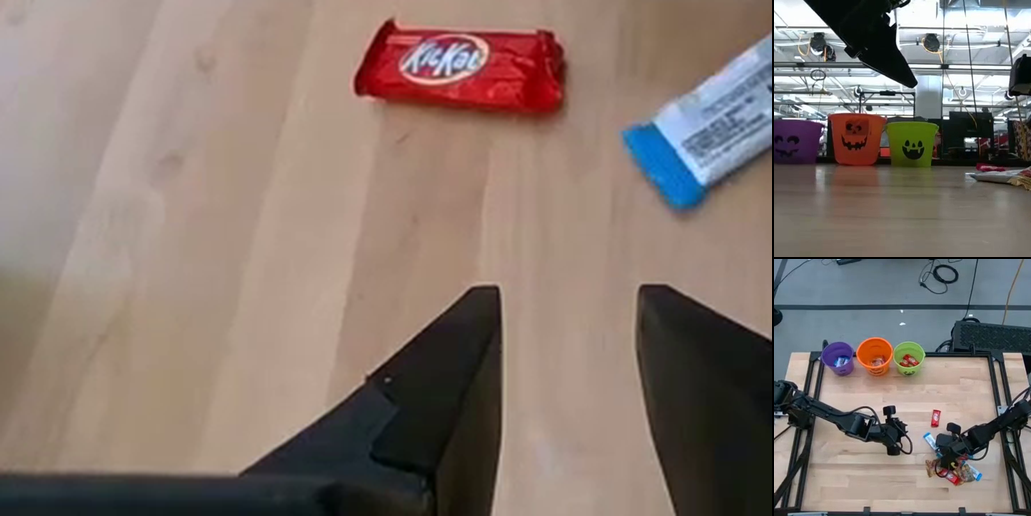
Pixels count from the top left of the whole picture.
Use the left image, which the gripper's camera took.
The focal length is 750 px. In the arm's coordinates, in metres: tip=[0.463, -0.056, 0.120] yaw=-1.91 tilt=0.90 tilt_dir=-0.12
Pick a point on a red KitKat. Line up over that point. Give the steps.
Red KitKat: at (461, 65)
Going straight down, the gripper lands at: (651, 473)
Offset right in the image ≈ -0.053 m
Offset up in the image ≈ 0.146 m
Image right, in the arm's axes = (cos(yaw), sin(yaw)) = (cos(-1.91), sin(-1.91)) = (-0.333, -0.943)
Image up, in the arm's axes = (-sin(yaw), cos(yaw)) = (0.943, -0.333)
Move = offset right × image right + offset up × image up = -0.053 × (-0.333, -0.943) + 0.146 × (0.943, -0.333) = (0.155, 0.001) m
Target = tip + move = (0.463, -0.056) + (0.155, 0.001) = (0.618, -0.055) m
Length of the move = √(0.155² + 0.001²) = 0.155 m
Lined up to begin with (within 0.02 m)? 0.155 ≥ 0.02, so no
